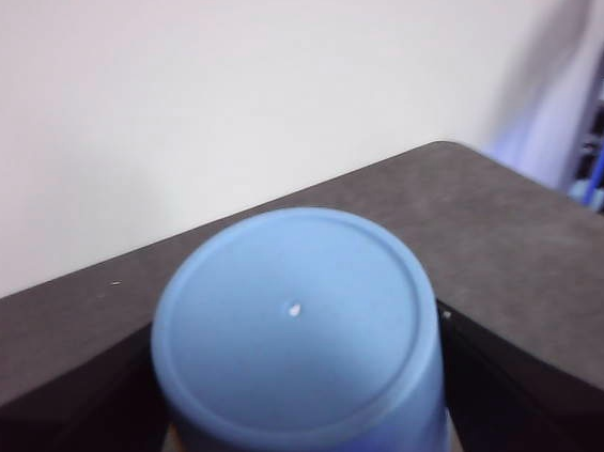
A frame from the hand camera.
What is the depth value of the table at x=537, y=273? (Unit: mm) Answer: around 734 millimetres
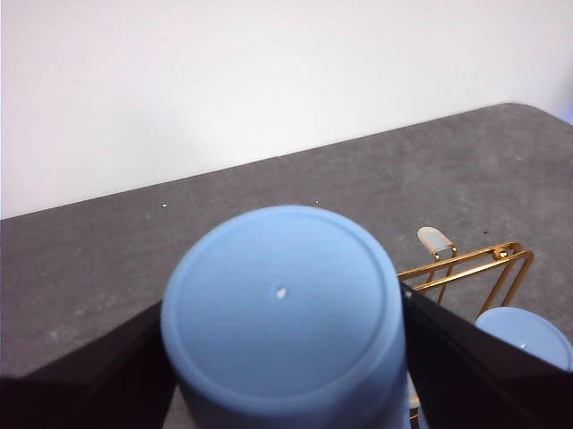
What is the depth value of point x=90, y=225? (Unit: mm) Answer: around 555 millimetres
